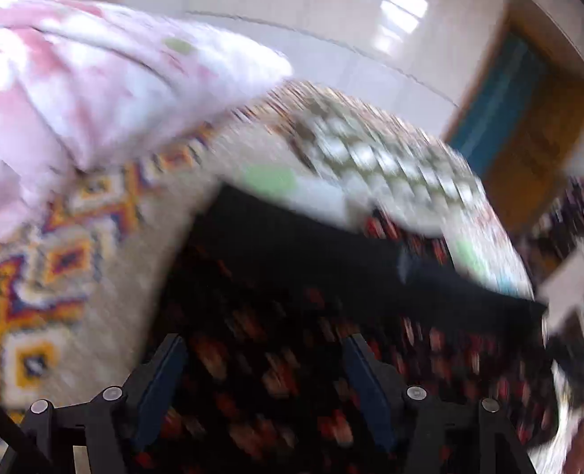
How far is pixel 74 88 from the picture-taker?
0.606ft

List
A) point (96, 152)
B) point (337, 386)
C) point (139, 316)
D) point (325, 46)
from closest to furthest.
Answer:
point (337, 386), point (139, 316), point (96, 152), point (325, 46)

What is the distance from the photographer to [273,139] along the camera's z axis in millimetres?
544

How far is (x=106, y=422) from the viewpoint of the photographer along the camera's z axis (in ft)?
0.16

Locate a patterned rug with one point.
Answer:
[22, 306]

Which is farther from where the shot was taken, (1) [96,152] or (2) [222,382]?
(1) [96,152]

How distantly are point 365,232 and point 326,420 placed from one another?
0.25 m

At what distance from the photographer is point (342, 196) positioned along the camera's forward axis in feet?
1.54

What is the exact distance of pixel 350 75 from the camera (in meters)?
1.72

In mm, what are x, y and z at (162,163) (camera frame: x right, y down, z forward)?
(-205, -124, 396)

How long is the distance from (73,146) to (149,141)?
138 millimetres

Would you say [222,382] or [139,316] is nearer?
[222,382]

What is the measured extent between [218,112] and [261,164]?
5.98 inches

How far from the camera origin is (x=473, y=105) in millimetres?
2196

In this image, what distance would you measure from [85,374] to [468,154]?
344.8cm

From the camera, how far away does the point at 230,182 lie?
0.40m

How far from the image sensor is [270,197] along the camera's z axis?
39.9 cm

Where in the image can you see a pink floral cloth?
(44,101)

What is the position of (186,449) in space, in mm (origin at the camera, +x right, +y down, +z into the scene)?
(-66, 137, 128)
